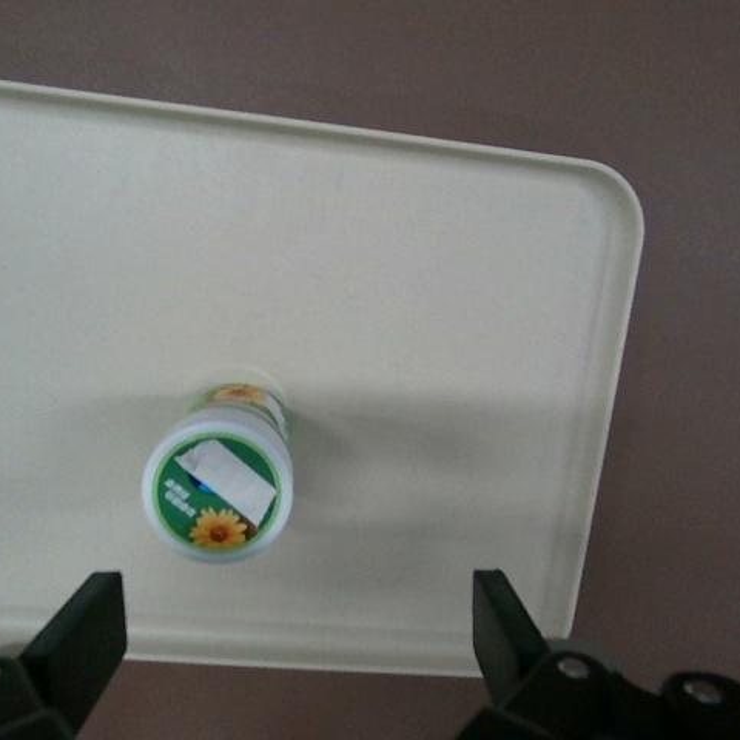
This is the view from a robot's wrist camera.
How far apart sideways are the gripper tips and the tray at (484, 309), and in what direction?

Right: 8.2 centimeters.

How far apart sideways are the gripper tips and the green gum, and in what direction?

Left: 3.3 centimeters.

Determine if the end effector, advanced 6.3 centimeters along its pointing direction, would still be short of the tray. (yes/no)

Yes.

